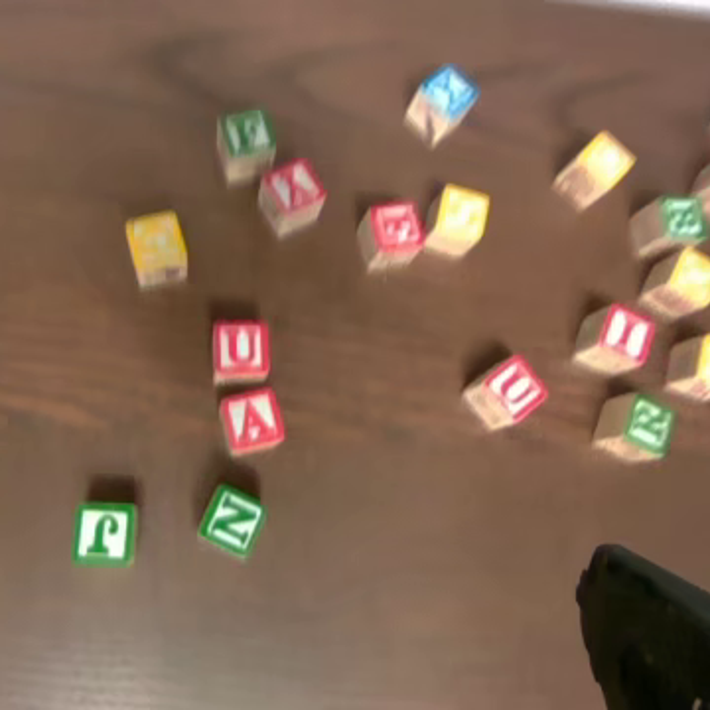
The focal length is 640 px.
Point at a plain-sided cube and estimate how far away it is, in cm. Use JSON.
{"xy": [446, 97], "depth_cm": 41.6}
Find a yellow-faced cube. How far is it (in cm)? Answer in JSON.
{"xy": [460, 208], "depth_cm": 39.7}
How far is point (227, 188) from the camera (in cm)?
41.7
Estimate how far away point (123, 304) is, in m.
0.391
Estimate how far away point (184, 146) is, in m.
0.421
